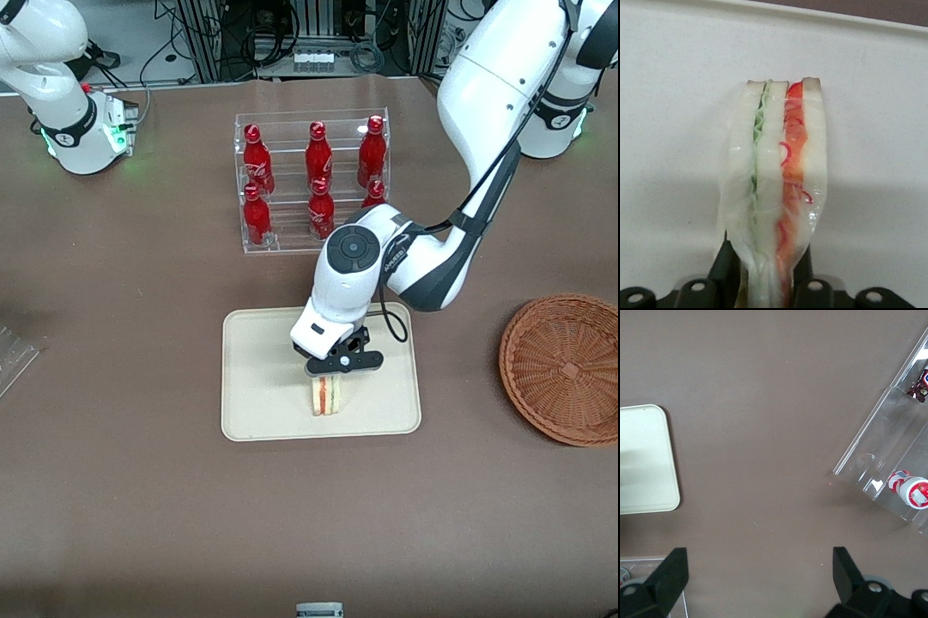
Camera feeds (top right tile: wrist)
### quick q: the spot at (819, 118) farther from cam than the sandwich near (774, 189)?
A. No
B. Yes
B. Yes

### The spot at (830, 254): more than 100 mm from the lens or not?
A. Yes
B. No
A. Yes

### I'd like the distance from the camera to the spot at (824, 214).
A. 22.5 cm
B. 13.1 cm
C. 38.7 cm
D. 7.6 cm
A. 22.5 cm

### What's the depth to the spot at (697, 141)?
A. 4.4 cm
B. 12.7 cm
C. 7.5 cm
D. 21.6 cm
D. 21.6 cm

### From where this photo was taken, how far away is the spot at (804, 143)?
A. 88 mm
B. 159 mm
B. 159 mm

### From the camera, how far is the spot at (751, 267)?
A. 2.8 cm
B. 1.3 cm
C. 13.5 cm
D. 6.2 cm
C. 13.5 cm

